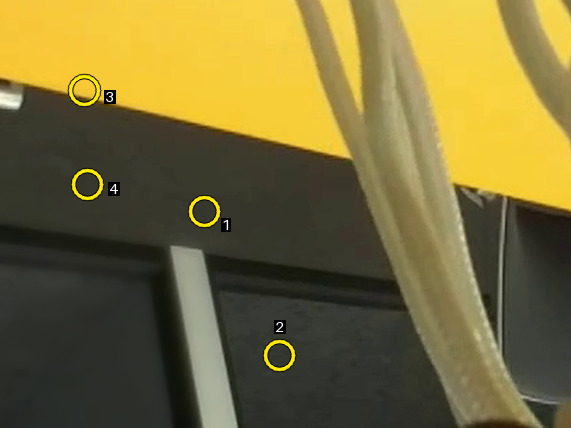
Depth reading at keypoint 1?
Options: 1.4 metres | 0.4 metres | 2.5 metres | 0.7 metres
2.5 metres
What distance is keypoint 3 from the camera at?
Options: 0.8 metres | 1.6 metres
0.8 metres
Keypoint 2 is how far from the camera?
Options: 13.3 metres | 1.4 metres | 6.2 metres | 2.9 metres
2.9 metres
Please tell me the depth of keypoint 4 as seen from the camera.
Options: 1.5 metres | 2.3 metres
2.3 metres
